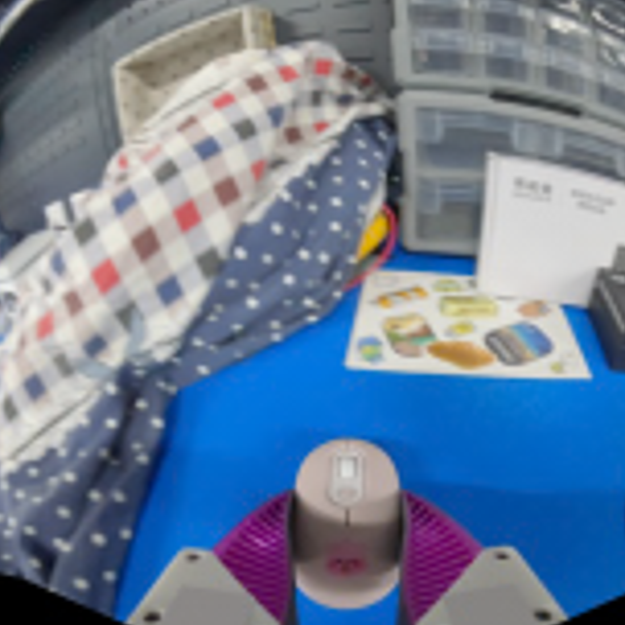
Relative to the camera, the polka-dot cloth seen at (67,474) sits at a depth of 7.4 inches.
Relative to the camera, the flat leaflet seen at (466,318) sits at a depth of 12.3 inches.
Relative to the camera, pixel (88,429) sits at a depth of 8.6 inches.
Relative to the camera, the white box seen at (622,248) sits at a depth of 9.8 inches.
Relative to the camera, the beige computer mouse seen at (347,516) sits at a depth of 4.4 inches.
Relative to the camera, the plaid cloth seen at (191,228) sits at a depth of 9.9 inches.
